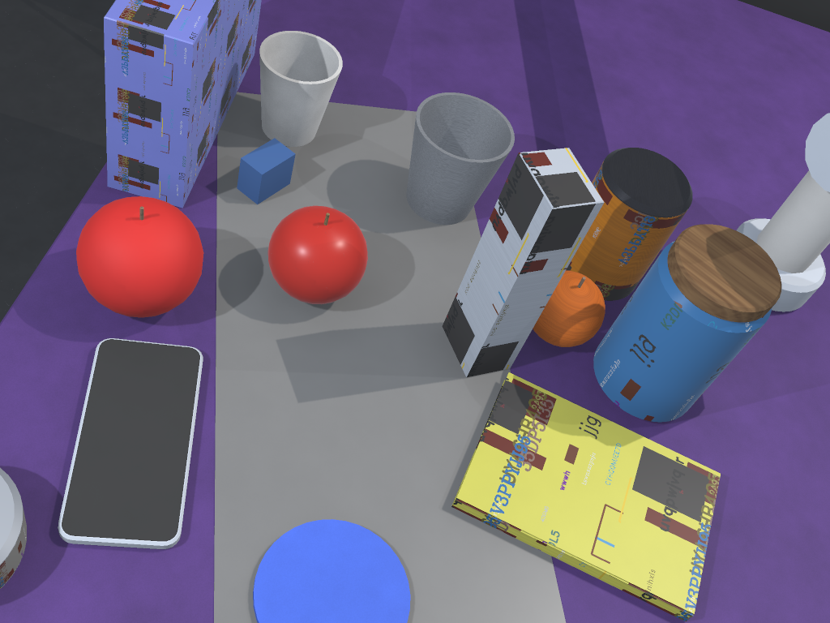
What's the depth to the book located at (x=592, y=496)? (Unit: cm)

It's roughly 63.1 cm from the lens.

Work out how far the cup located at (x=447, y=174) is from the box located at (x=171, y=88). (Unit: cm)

Approximately 21.7 cm.

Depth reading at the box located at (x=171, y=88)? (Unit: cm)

The camera is 62.8 cm from the box located at (x=171, y=88).

